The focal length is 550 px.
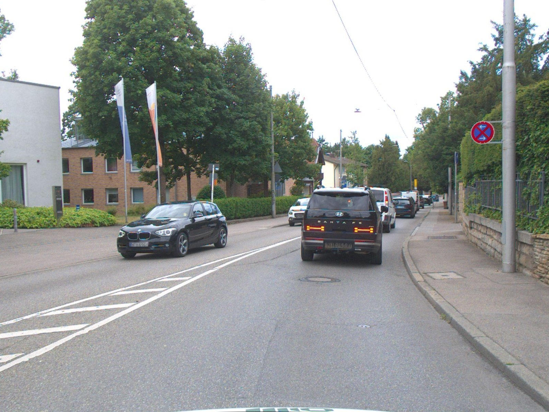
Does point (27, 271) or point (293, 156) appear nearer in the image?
point (27, 271)

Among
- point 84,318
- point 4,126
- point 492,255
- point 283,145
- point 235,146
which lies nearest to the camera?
point 84,318

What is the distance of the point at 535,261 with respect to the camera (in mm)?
9794

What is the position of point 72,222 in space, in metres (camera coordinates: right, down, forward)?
(-8.99, 0.70, 24.40)

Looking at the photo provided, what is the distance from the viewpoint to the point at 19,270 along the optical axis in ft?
40.2

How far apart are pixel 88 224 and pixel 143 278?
1613 cm

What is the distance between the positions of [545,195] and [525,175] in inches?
42.8

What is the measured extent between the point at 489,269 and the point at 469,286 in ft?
6.58

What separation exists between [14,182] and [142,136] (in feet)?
25.5

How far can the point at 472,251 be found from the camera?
1425 centimetres

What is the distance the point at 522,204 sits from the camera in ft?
36.7

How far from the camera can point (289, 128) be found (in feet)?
162

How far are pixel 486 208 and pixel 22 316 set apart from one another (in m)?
12.1

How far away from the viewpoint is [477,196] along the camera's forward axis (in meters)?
15.7

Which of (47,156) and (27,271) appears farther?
(47,156)

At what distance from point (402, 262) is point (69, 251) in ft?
33.1

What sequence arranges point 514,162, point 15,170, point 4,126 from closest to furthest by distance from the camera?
point 514,162, point 4,126, point 15,170

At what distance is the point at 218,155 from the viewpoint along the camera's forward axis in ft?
118

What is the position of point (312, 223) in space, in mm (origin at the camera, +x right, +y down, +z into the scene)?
(833, 372, 12279)

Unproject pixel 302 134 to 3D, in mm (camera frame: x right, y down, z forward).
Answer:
(2546, -6169, 50153)

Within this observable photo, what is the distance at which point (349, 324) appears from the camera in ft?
23.2

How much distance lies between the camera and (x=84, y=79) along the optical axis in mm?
31004

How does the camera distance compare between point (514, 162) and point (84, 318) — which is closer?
point (84, 318)
